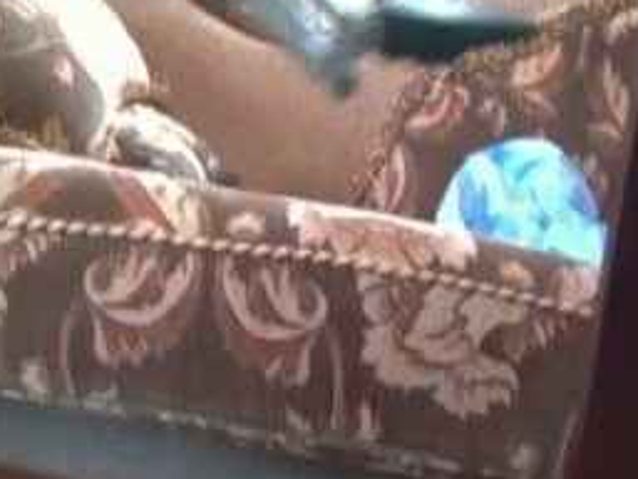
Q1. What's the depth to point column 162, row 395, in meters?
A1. 0.947

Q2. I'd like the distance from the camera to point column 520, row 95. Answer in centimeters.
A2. 156.5

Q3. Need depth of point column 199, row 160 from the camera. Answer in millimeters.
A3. 1655

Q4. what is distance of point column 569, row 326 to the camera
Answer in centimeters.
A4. 93.7

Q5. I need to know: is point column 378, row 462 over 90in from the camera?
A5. no

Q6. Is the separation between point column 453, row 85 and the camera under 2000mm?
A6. yes

